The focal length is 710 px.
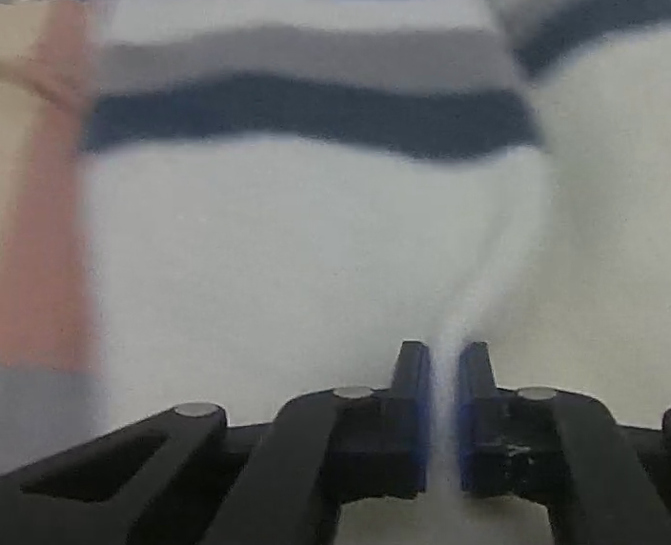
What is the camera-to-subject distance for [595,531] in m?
0.067

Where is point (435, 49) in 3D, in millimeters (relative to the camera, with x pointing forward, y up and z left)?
(288, 93, -41)

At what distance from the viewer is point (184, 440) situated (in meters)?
0.094

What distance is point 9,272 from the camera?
26.9 cm

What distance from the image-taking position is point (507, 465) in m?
0.102

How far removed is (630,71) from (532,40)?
0.054m

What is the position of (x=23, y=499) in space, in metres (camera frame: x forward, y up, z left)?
(0.073, -0.026, 0.036)

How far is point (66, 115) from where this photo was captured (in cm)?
31.0

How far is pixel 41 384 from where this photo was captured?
0.801 ft

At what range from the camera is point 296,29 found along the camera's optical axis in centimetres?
29.2

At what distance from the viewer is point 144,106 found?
10.44 inches

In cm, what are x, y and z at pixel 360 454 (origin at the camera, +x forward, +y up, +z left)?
(10.1, -2.6, -0.3)

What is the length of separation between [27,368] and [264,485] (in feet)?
0.643

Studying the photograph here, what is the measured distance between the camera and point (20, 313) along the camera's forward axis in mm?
259
